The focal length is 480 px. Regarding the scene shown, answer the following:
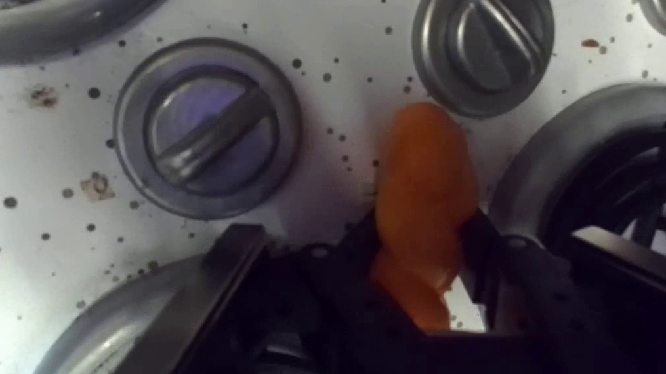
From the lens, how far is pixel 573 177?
18.5 centimetres

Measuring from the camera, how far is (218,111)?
5.60 inches

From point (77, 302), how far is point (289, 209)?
0.069m

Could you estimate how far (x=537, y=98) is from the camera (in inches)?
7.19

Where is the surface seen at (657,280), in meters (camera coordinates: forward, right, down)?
(0.111, 0.075, 0.022)

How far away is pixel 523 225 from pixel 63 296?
0.523 feet

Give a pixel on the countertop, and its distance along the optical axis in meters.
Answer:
[342,40], 0.154 meters

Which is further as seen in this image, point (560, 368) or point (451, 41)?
point (451, 41)

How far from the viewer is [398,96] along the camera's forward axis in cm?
16.5

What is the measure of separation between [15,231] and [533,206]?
6.81 inches

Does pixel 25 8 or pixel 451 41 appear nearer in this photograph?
pixel 25 8

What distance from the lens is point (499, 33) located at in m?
0.163

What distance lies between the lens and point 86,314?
149mm

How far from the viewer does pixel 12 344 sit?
0.144 metres

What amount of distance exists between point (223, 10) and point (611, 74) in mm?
153

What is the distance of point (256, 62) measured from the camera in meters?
0.144

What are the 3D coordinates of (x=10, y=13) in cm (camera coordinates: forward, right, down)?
(12.0, -8.0, -4.3)

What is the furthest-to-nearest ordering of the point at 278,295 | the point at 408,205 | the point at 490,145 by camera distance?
the point at 490,145, the point at 408,205, the point at 278,295
